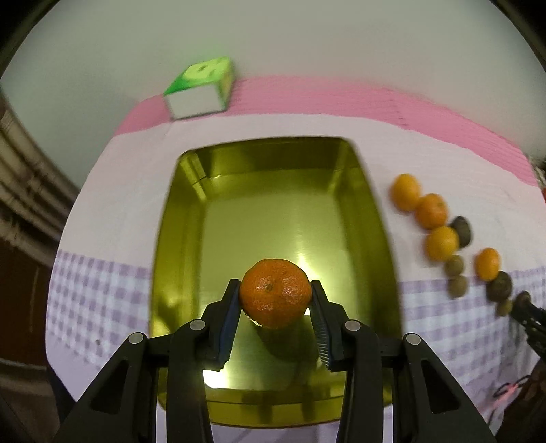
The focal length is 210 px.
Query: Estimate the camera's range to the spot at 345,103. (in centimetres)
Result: Somewhere near 28.3 cm.
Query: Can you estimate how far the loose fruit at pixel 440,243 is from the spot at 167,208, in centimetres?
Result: That's roughly 24.3 cm.
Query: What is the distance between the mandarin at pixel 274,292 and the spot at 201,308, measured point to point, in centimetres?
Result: Looks like 9.7 cm.
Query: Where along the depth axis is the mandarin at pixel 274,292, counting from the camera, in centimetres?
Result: It's 9.7 cm away.
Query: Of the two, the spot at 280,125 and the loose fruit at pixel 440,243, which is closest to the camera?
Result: The loose fruit at pixel 440,243 sits closer.
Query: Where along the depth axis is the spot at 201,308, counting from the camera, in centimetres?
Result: Around 16.3 cm.
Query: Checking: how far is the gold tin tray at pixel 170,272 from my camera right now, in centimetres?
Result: Roughly 14.7 cm from the viewpoint.
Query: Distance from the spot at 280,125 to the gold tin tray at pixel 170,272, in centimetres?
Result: Estimated: 22.9 cm.
